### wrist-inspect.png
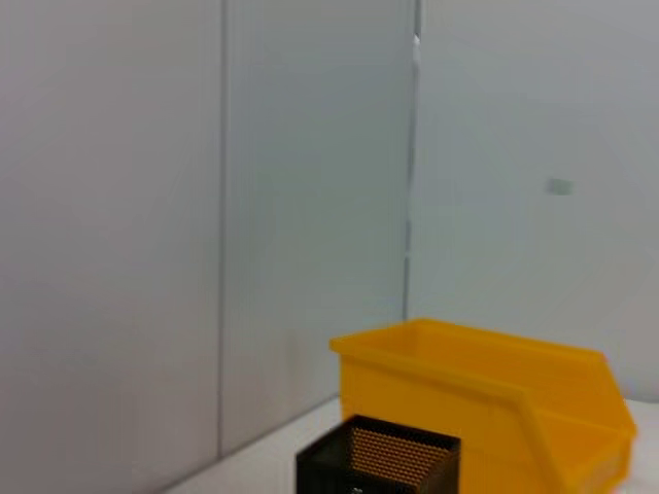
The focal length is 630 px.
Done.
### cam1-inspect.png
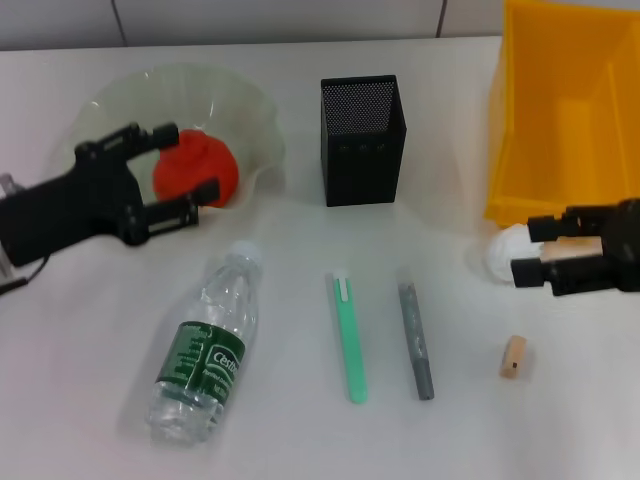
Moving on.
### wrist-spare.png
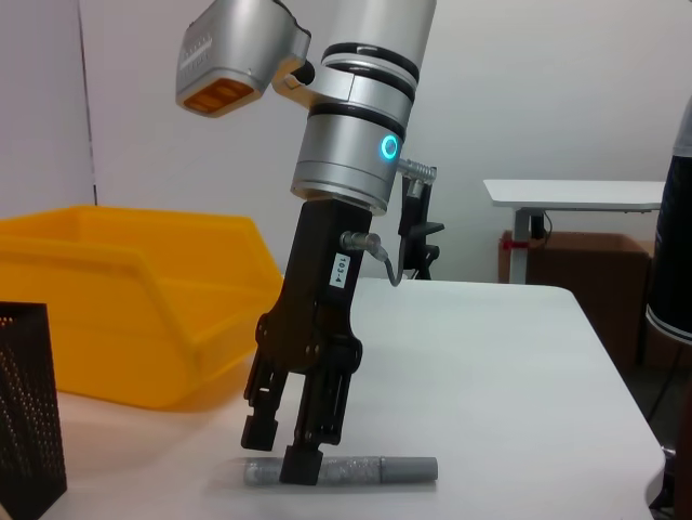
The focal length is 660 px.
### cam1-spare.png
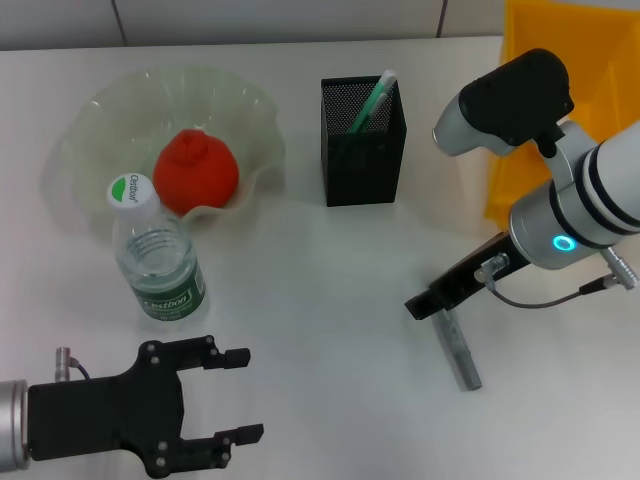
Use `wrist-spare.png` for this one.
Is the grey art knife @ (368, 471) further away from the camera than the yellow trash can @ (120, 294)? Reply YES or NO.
NO.
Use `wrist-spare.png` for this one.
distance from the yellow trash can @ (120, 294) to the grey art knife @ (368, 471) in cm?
About 20.1 centimetres.
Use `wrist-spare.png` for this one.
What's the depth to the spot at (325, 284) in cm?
About 33.7 centimetres.
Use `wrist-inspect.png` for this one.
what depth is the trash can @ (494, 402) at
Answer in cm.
About 44.8 centimetres.
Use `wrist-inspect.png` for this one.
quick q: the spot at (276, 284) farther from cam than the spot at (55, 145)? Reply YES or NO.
YES.
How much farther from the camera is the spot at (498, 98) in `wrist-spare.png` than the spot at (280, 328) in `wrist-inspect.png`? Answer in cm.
195.0 centimetres.
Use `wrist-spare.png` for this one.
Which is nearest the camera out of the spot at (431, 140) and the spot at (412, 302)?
The spot at (412, 302).
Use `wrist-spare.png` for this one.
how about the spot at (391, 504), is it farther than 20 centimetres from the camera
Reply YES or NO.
YES.
